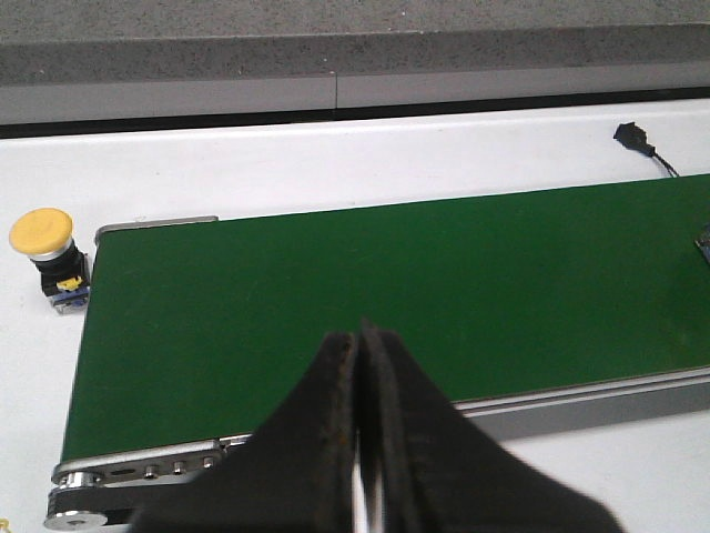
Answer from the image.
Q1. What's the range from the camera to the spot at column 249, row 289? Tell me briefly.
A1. Looks like 0.338 m.

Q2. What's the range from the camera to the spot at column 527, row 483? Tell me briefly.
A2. Looks like 0.063 m.

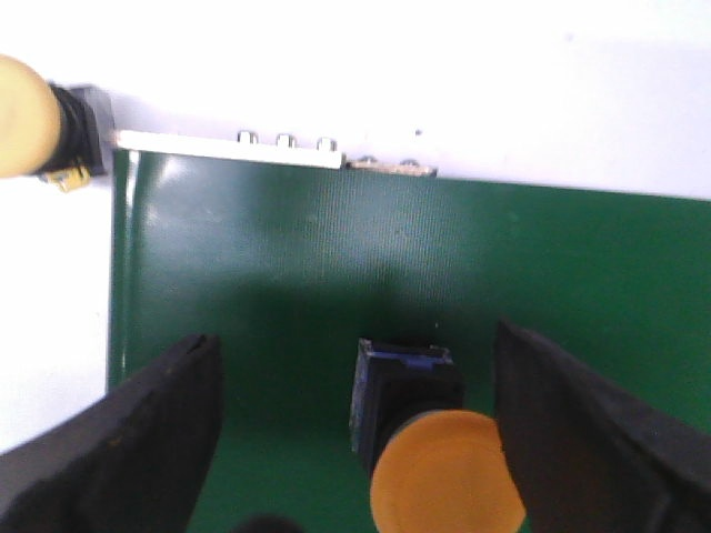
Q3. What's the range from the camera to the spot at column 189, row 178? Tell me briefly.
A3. Looks like 0.185 m.

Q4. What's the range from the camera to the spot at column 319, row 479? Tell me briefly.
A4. Looks like 0.200 m.

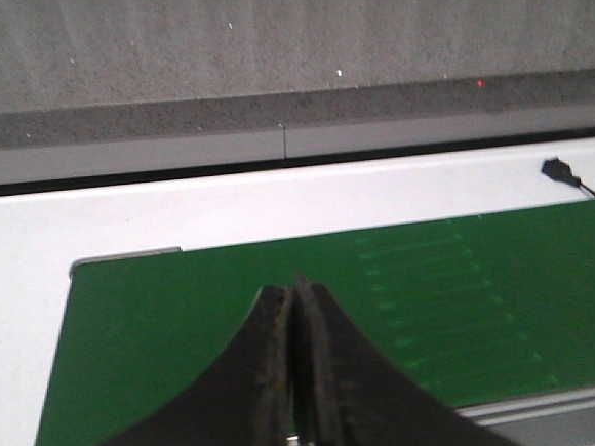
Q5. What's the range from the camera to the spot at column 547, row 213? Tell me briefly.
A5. Looks like 0.405 m.

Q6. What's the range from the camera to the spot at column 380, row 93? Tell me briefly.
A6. Looks like 0.527 m.

